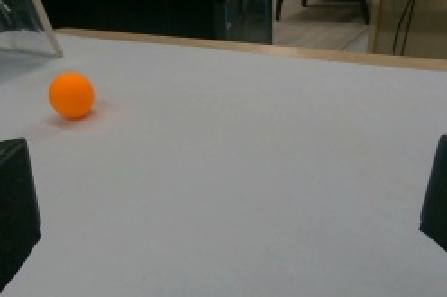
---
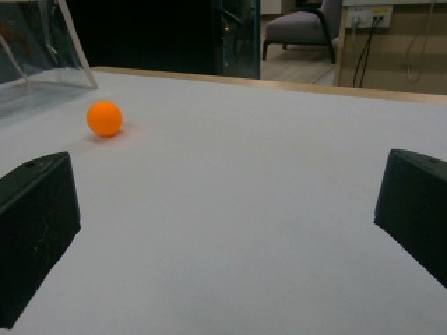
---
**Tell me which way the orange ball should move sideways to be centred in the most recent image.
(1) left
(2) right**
2

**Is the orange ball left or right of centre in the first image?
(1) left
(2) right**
1

